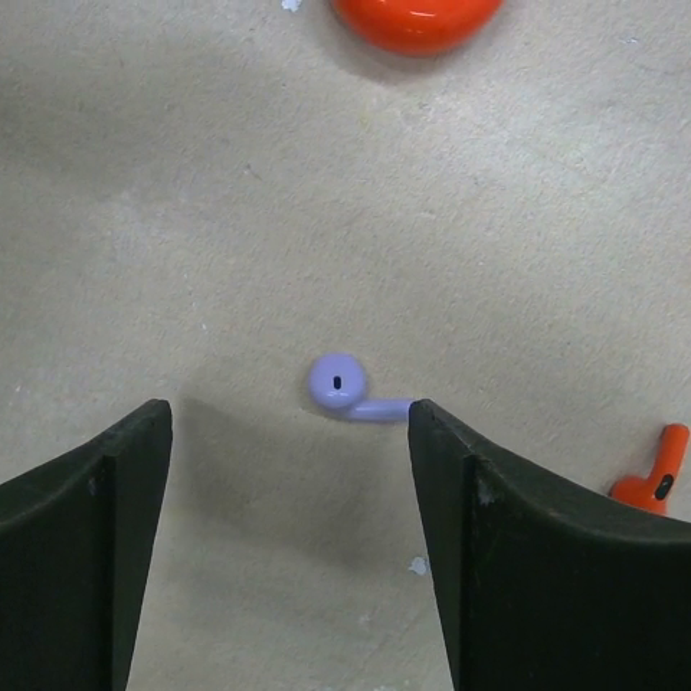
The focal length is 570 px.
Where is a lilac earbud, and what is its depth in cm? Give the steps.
Location: (337, 385)
Edge pixels: (313, 364), (390, 421)
Size in the image = sqrt((390 - 313)^2 + (421 - 364)^2) = 96 px
Real size ≈ 2.8 cm
Depth = focal length * real size / size in the image = 570 * 2.8 / 96 = 16.6 cm
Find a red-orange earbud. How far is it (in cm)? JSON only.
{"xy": [645, 493], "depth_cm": 15.6}
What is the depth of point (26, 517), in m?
0.073
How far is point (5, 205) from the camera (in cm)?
15.6
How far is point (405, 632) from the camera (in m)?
0.173
